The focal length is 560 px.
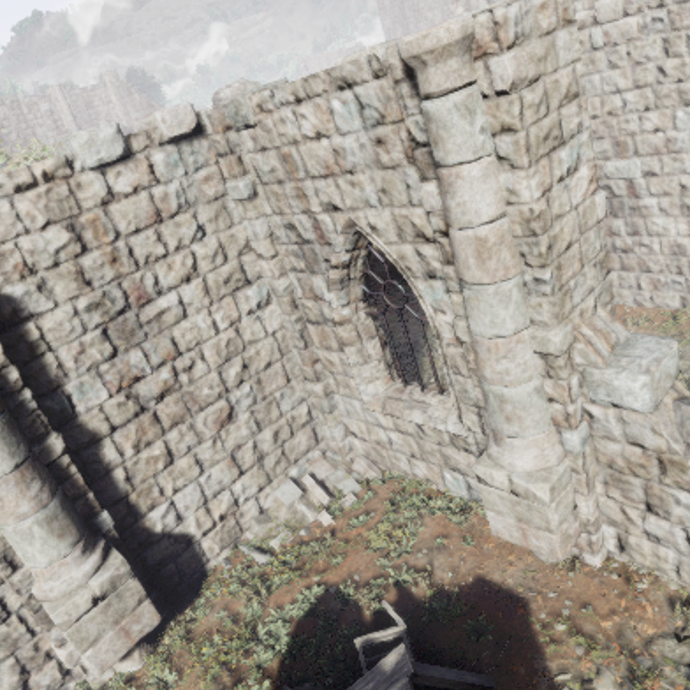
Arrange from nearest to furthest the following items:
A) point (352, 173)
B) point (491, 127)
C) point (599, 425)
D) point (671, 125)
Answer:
point (491, 127) → point (599, 425) → point (352, 173) → point (671, 125)

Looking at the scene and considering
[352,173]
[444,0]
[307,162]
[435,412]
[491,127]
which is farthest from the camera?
[444,0]

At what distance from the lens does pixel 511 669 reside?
6440mm

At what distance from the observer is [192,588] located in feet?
30.1

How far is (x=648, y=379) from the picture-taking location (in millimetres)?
5510

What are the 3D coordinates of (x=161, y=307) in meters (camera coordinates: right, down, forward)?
(-2.64, -0.56, 8.15)

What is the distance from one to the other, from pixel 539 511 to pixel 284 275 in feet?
16.7

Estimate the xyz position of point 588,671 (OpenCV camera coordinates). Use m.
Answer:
(2.63, 3.50, 6.18)

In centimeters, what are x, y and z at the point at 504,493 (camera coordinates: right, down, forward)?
(194, 179, 689)

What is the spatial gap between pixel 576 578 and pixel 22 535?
22.2ft

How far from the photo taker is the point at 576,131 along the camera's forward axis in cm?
541

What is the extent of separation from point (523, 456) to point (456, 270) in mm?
2370

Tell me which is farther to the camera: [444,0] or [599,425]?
[444,0]

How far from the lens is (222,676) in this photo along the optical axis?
760 centimetres

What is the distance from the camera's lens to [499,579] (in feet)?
24.7

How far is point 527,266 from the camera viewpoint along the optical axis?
5.50 m

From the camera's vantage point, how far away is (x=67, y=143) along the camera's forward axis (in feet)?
23.3

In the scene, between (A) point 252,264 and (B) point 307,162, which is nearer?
(B) point 307,162

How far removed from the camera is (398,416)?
900 centimetres

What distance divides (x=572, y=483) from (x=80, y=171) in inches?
284

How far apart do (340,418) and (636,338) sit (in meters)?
5.50

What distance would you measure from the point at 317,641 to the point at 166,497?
9.99ft

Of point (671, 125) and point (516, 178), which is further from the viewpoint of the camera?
point (671, 125)
